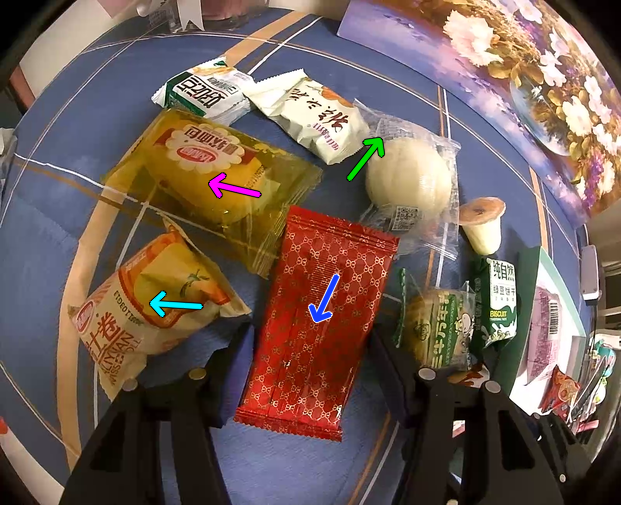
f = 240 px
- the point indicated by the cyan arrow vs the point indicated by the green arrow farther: point indicated by the green arrow
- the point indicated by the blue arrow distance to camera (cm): 11
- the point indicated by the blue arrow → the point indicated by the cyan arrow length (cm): 8
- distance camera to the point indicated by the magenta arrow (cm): 10
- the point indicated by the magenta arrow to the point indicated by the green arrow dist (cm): 10
